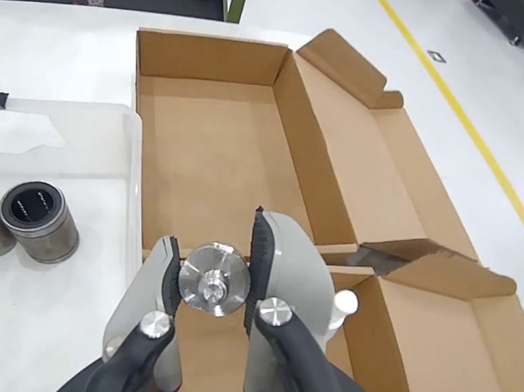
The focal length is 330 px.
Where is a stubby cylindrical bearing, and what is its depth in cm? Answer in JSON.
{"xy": [27, 210], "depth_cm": 30.1}
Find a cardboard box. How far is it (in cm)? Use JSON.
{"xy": [306, 135], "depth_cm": 41.8}
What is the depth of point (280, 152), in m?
0.449
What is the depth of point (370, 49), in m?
1.922
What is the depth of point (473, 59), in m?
2.266
